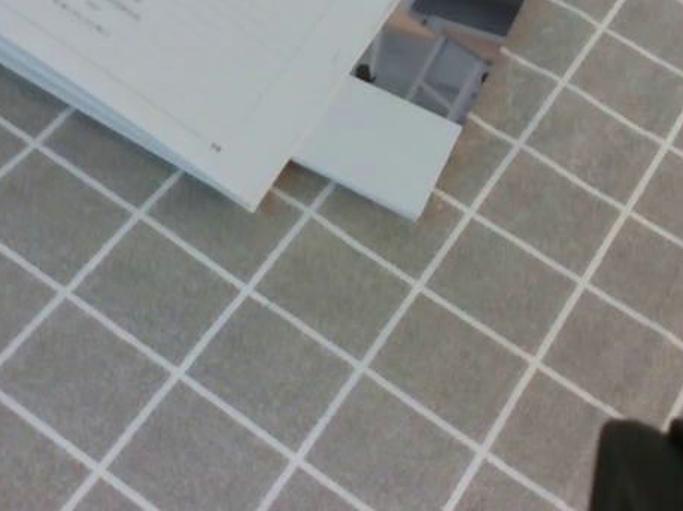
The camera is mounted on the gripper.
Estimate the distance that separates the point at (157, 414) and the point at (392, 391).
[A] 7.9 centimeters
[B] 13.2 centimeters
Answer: A
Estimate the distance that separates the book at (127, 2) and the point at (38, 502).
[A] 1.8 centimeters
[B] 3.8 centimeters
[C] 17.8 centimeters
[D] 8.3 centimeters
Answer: C
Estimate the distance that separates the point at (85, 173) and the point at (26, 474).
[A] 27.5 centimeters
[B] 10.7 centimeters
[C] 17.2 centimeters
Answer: B
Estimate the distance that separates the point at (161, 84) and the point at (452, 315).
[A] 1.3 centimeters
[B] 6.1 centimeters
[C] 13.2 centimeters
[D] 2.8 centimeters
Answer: C
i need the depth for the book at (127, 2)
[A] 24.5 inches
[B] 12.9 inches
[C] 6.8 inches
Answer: B
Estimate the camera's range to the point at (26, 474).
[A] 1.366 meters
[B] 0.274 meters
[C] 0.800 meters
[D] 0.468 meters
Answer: B
